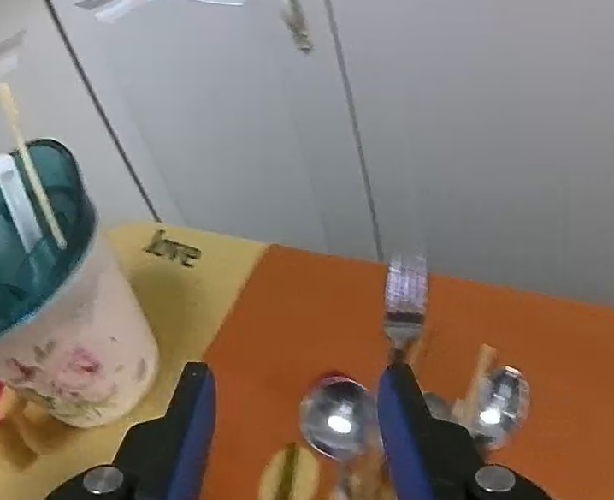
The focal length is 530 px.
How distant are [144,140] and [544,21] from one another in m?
0.647

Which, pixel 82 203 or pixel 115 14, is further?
pixel 115 14

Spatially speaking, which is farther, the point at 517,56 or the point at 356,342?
the point at 517,56

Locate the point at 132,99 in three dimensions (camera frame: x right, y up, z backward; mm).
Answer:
(-272, 236, -774)

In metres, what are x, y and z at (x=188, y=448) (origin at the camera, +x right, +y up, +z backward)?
(-0.022, -0.037, -0.093)

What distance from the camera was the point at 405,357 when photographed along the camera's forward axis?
0.296 meters

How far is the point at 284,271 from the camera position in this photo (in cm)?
36.9

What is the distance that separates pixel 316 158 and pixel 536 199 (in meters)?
0.291

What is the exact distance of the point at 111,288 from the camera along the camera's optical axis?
275 millimetres

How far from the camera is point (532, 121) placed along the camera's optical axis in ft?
1.681

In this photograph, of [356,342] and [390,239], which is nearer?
[356,342]

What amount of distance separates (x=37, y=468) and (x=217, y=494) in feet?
0.432

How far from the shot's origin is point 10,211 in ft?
0.956

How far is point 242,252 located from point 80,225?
0.518 ft

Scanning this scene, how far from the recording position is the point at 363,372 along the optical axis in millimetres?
299

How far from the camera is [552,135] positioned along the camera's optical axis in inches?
20.21

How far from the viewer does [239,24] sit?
586 mm
